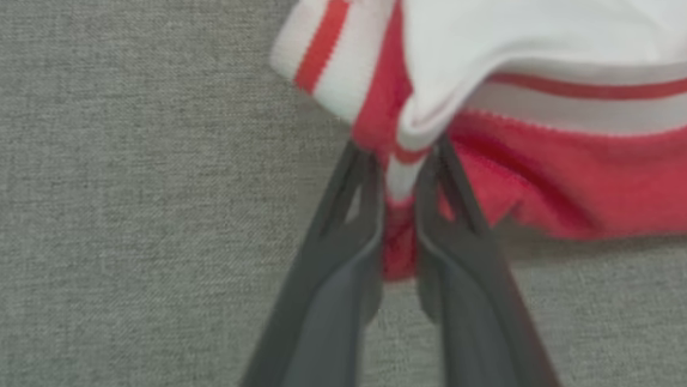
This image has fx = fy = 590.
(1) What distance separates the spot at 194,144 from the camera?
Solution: About 6.3 inches
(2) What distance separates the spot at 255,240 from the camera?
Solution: About 6.1 inches
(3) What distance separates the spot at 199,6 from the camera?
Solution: About 6.7 inches
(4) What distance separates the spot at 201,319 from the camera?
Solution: About 5.9 inches
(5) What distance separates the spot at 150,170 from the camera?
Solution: About 6.2 inches
